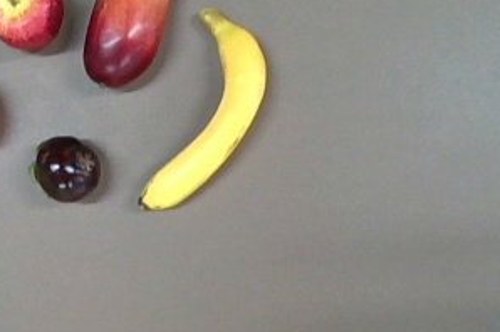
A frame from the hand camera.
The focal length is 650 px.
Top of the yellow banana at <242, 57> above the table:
37 millimetres.
